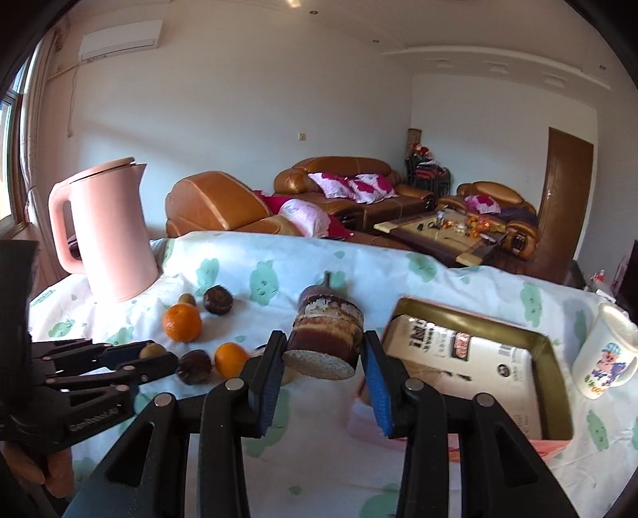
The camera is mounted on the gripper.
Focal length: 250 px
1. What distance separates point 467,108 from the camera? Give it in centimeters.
292.9 centimeters
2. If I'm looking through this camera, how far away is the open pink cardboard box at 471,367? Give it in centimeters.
21.6 centimeters
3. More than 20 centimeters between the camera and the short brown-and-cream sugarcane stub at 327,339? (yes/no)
no
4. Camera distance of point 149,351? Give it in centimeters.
15.0 centimeters
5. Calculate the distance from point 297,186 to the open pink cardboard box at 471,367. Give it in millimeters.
2421 millimeters
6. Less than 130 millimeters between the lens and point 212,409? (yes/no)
yes
